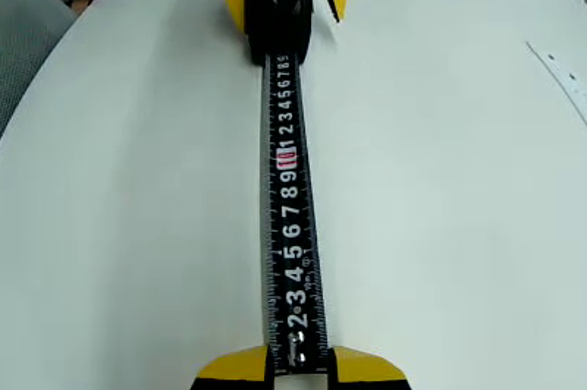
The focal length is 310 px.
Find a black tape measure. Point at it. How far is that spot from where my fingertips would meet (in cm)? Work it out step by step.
Where the fingertips would meet: pixel (314, 346), depth ≈ 12.5 cm
Black tape measure: pixel (297, 339), depth ≈ 11.6 cm
Ahead = object depth - fingertip depth = 11.6 - 12.5 = -0.9 cm
Right of the fingertips ≈ -0.7 cm
Down from the fingertips ≈ -0.8 cm
Total distance = √(ahead² + right² + down²) = √((-0.9)² + (-0.7)² + (-0.8)²) = 1.4 cm
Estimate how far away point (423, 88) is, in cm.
20.2
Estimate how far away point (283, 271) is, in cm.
13.0
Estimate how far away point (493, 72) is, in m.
0.219
